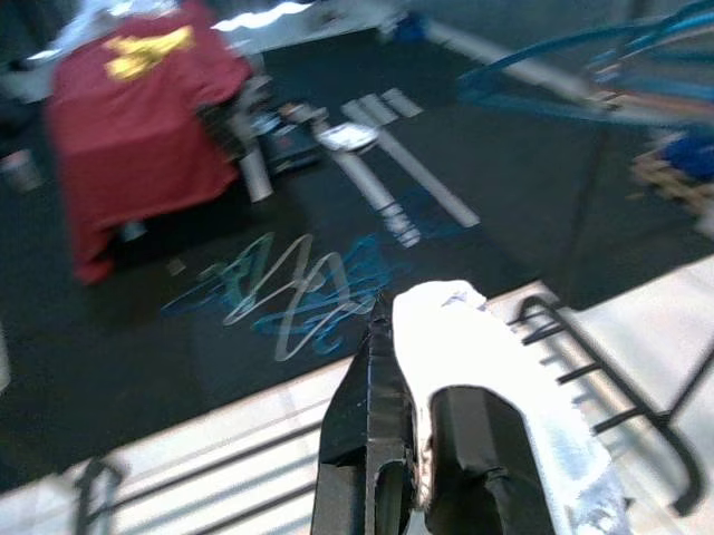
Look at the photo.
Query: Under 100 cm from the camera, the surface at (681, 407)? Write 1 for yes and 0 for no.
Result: 1
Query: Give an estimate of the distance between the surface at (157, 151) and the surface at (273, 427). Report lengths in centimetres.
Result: Around 74.1 cm.
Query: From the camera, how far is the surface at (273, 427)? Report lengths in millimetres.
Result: 942 mm.
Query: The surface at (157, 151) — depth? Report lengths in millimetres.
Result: Somewhere near 1147 mm.
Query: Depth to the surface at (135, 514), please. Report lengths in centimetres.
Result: About 83.9 cm.
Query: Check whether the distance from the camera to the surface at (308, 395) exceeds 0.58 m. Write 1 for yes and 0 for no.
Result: 1
